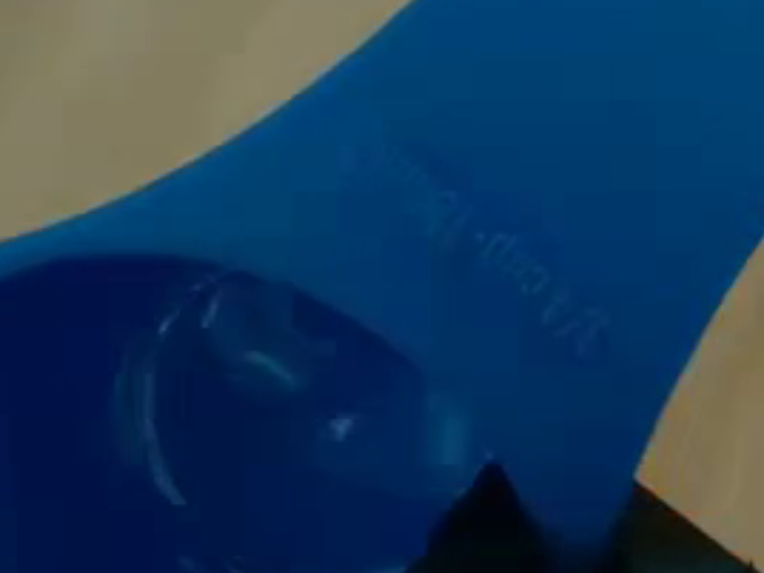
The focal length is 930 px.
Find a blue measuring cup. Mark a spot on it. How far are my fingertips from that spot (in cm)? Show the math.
Where the fingertips would meet: at (565, 510), depth ~ 11.0 cm
Blue measuring cup: at (178, 409), depth ~ 13.3 cm
Ahead = object depth - fingertip depth = 13.3 - 11.0 = 2.3 cm
Right of the fingertips ~ -5.4 cm
Down from the fingertips ~ -1.0 cm
Distance = sqrt(ahead**2 + right**2 + down**2) = sqrt(2.3**2 + (-5.4)**2 + (-1.0)**2) = 6.0 cm
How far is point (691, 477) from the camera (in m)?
0.300
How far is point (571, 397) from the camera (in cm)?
8.4
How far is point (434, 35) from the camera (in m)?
0.076
